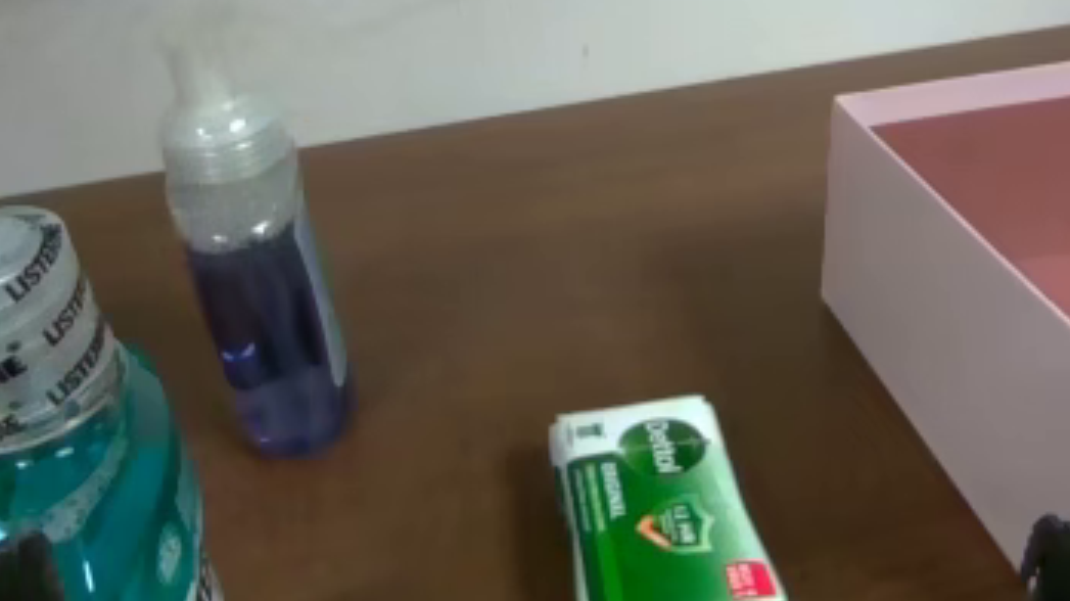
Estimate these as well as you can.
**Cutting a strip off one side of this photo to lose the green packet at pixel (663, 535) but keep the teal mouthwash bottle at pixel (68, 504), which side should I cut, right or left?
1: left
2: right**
2

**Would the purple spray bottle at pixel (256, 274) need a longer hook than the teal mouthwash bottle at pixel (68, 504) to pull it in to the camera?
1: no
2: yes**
2

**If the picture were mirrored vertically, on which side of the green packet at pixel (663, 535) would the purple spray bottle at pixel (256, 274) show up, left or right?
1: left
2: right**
1

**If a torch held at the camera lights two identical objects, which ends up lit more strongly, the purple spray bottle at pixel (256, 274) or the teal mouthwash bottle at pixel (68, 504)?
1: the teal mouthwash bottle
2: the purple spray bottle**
1

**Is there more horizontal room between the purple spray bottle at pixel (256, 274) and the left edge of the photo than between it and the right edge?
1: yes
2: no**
2

